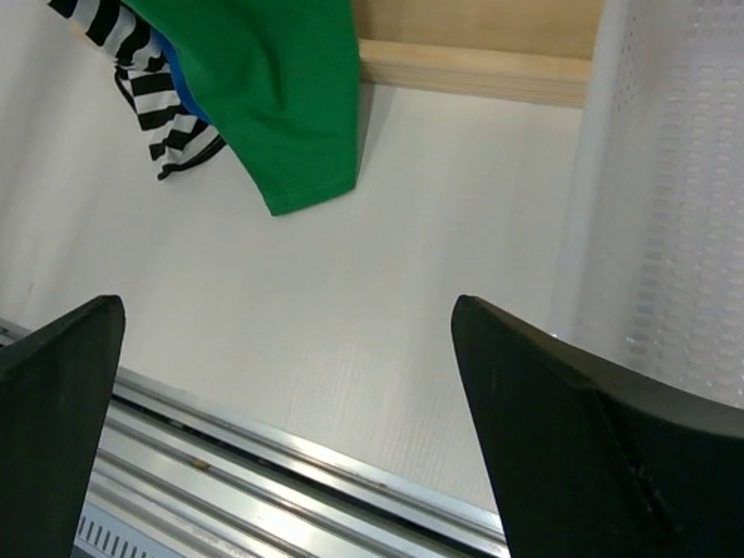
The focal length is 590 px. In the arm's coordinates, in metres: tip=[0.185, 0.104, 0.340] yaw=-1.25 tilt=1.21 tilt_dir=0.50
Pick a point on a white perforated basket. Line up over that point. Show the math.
White perforated basket: pixel (689, 162)
Where the gripper would land: (479, 373)
Offset right in the picture ≈ 0.157 m
Offset up in the picture ≈ 0.136 m
Picture right, in the arm's axes = (cos(yaw), sin(yaw)) = (cos(-1.25), sin(-1.25)) = (0.315, -0.949)
Picture up, in the arm's axes = (-sin(yaw), cos(yaw)) = (0.949, 0.315)
Move = offset right × picture right + offset up × picture up = 0.157 × (0.315, -0.949) + 0.136 × (0.949, 0.315) = (0.179, -0.106) m
Target = tip + move = (0.185, 0.104) + (0.179, -0.106) = (0.364, -0.002) m
Length of the move = √(0.179² + (-0.106)²) = 0.208 m
Lined up before the move (within 0.02 m)? 0.208 ≥ 0.02, so no
